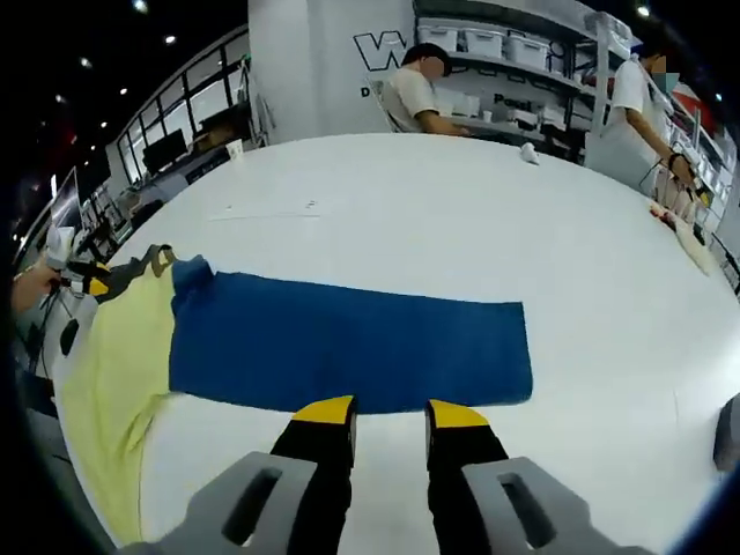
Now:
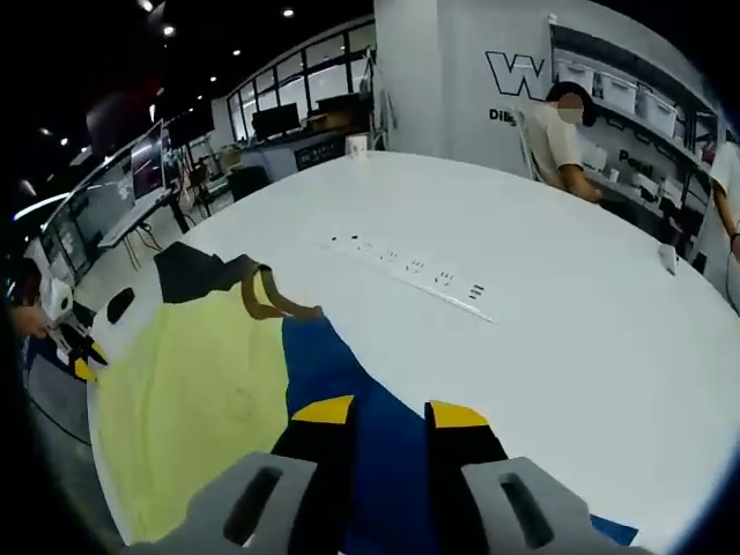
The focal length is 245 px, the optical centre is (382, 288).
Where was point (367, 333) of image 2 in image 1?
[570, 192]
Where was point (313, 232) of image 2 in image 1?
[497, 165]
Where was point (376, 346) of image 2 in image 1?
[578, 196]
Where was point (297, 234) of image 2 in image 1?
[485, 166]
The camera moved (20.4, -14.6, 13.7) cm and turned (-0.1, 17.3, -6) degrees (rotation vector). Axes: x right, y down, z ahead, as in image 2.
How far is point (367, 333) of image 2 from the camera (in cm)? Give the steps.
In image 1: (570, 192)
Lens distortion: too large to triangulate
Depth by eye ~ 18.3 cm
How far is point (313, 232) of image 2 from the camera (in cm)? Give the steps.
In image 1: (497, 165)
Lens distortion: too large to triangulate
Depth by eye ~ 29.7 cm
